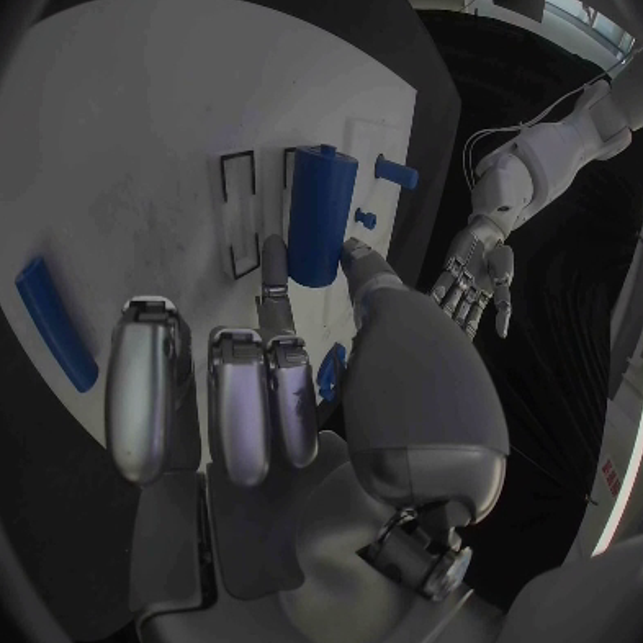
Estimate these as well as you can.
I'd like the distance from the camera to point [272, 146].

11.0 cm

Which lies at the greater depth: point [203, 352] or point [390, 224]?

point [390, 224]

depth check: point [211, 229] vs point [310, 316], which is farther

point [310, 316]

